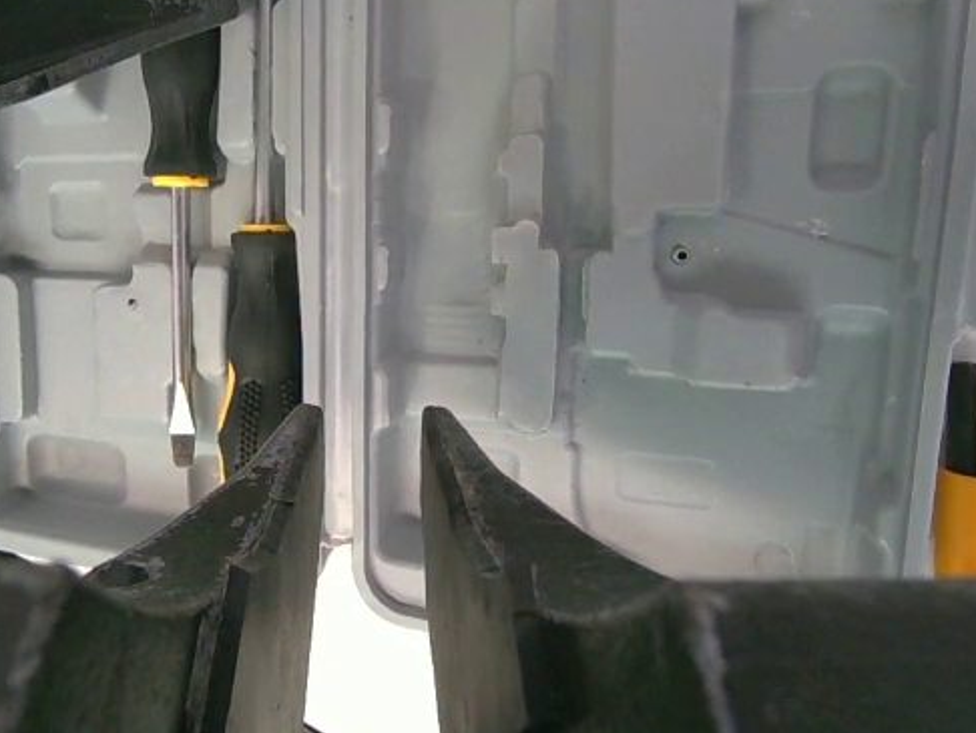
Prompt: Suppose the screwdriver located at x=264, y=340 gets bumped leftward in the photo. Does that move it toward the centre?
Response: no

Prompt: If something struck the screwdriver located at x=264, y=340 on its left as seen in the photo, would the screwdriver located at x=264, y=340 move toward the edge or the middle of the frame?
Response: the middle

